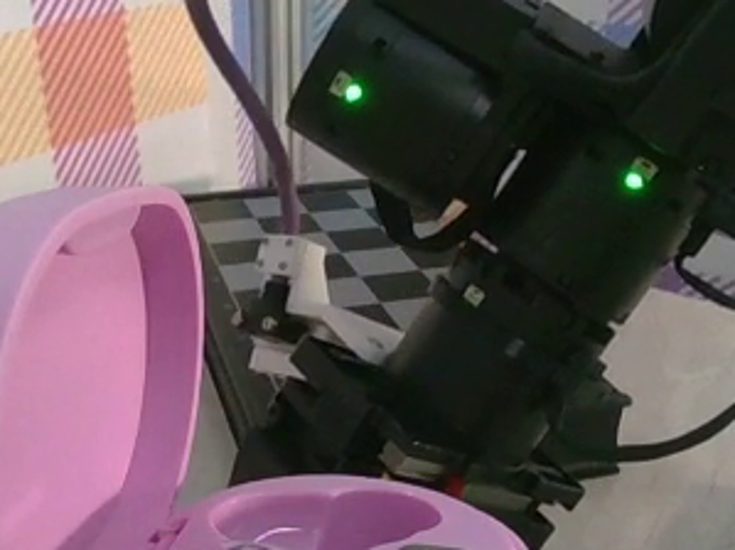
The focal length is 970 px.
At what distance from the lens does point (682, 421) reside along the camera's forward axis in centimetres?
53.0

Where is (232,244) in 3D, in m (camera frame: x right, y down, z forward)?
(-0.090, -0.020, 0.643)

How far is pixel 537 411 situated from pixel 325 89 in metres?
0.117

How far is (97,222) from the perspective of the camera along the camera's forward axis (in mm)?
82

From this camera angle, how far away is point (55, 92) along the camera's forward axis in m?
0.706

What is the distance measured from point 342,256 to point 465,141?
1.133ft

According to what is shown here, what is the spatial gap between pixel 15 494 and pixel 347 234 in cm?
58.6

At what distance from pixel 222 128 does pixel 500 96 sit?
2.038ft

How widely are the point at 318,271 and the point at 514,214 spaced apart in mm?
94

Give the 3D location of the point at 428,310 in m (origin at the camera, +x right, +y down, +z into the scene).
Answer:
(0.020, 0.012, 0.315)

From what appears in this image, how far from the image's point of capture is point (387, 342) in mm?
339

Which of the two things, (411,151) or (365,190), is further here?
(365,190)

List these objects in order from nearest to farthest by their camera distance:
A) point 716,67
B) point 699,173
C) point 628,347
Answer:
point 716,67 → point 699,173 → point 628,347

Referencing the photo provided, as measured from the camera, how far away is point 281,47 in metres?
0.881

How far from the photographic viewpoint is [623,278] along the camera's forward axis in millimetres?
291

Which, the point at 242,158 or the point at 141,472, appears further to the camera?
the point at 242,158

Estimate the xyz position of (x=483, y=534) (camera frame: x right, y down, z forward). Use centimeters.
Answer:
(1.2, 2.7, 9.8)

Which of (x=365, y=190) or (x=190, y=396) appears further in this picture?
(x=365, y=190)

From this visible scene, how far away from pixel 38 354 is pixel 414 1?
0.715 ft

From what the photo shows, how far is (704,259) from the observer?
75.8cm

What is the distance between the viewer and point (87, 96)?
0.733 meters

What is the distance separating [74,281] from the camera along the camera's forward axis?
0.093 meters

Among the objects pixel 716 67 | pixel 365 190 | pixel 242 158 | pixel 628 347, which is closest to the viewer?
pixel 716 67
